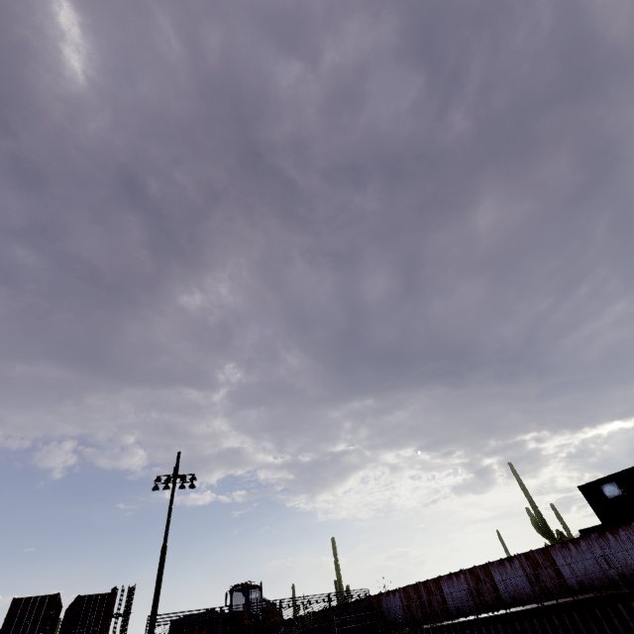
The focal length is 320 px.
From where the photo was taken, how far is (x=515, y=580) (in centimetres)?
1902

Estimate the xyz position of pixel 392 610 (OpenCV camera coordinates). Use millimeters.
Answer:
(5756, 22310, 24078)

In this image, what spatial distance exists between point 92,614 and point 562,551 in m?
30.7

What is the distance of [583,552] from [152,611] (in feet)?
76.7

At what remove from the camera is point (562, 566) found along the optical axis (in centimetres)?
1606

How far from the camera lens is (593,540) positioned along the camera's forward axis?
1700cm

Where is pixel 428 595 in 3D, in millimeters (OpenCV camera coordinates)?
(7905, 19779, 22484)

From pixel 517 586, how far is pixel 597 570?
4.56 metres

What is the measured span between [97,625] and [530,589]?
28.3 metres

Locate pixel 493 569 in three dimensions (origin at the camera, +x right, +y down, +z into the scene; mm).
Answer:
(11165, 15919, 20016)

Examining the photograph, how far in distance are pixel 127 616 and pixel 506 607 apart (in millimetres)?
21778

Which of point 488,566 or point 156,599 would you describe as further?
point 488,566

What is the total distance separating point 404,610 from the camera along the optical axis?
23406 mm

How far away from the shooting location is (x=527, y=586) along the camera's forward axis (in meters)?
18.5

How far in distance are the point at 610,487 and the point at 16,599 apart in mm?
38663

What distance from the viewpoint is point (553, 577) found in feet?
58.3

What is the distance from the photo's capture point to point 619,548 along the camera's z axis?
16203 mm

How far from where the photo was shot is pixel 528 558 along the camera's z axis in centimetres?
1888

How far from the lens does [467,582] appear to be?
20.9 metres

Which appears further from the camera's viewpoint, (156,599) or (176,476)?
(176,476)
